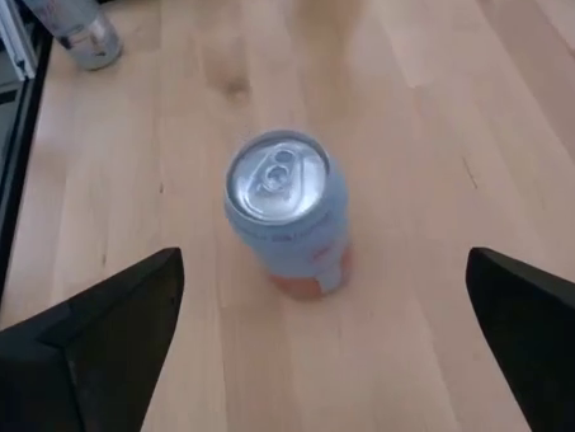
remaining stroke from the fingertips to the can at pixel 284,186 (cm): 9.7
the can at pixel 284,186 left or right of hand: left
